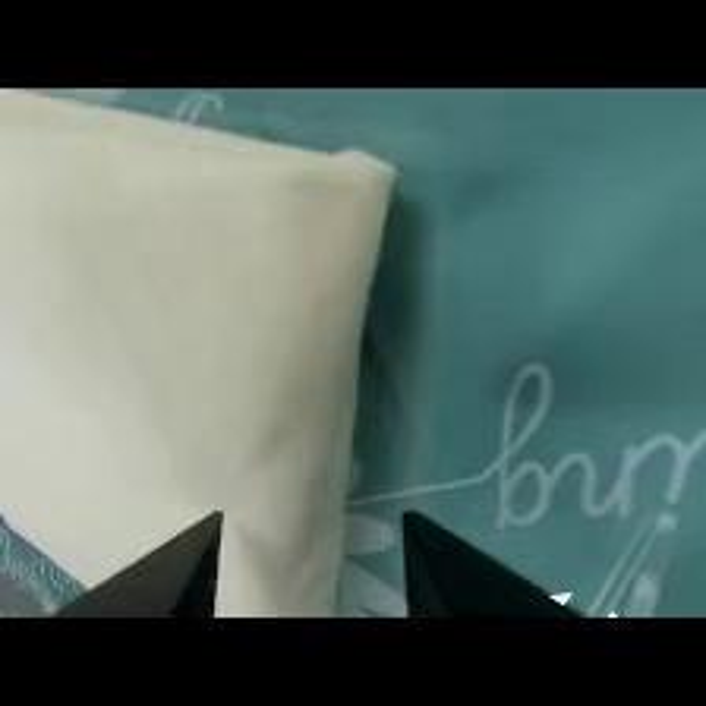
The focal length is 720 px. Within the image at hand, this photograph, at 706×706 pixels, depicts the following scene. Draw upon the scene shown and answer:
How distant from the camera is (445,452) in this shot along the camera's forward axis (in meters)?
0.184

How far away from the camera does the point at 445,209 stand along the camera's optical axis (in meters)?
0.158

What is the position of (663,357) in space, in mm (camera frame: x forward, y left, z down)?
(140, -69, -7)

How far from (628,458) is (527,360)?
0.096 feet

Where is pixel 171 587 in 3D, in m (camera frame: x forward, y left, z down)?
(0.144, 0.027, 0.039)

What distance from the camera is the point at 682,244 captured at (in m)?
0.130

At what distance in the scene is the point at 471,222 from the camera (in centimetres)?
15.5

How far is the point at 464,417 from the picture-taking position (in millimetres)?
176

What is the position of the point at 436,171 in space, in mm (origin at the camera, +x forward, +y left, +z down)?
(156, -28, -48)

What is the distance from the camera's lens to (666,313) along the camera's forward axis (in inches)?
5.37

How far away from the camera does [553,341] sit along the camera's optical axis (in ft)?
0.504

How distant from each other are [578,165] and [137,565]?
0.391 ft

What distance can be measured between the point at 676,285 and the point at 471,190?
4.5cm

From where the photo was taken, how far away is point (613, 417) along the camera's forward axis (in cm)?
15.2

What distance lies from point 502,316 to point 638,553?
0.061 metres

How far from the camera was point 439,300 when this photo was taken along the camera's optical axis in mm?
168

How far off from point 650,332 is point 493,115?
0.173ft
